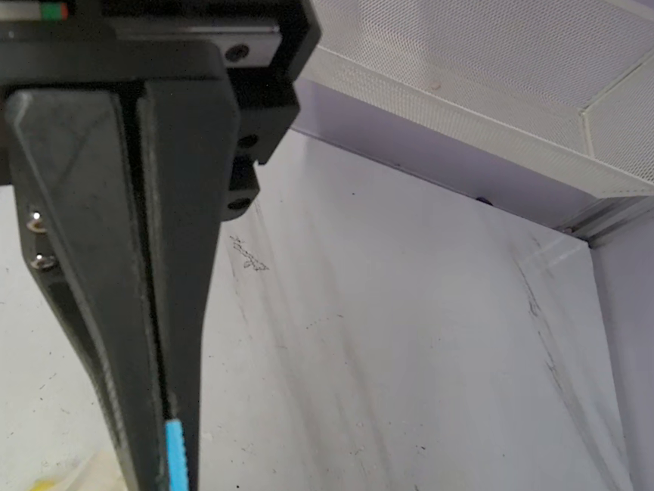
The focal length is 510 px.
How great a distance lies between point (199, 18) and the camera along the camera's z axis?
11.3 cm

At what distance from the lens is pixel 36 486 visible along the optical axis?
12.82 inches

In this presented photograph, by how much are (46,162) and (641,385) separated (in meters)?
0.708

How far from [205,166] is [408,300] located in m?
0.491

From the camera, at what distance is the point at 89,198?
0.284ft

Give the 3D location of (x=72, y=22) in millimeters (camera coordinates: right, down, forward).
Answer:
(-50, -42, 93)

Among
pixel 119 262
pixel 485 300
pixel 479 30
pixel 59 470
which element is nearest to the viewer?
pixel 119 262

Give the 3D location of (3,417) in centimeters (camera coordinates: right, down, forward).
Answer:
(-24.2, 12.4, 33.4)

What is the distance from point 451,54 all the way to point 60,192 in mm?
523

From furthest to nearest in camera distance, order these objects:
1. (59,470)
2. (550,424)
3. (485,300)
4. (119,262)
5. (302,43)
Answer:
(485,300)
(550,424)
(59,470)
(302,43)
(119,262)

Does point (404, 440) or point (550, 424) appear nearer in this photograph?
point (404, 440)

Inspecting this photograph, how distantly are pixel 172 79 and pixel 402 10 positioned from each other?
464 millimetres

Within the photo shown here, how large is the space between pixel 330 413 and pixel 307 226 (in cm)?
18.2

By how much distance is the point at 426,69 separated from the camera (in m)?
0.555

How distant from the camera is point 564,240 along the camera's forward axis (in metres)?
0.729

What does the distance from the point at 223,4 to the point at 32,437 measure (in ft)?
1.156

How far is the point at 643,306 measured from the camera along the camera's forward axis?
70.5 cm

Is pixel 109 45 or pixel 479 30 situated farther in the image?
pixel 479 30

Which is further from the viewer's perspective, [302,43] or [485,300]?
[485,300]

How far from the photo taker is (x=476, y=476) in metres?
0.518

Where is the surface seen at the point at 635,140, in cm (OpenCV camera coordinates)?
(24.6, -8.3, 53.7)

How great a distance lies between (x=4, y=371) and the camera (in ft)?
1.141

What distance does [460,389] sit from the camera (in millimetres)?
555
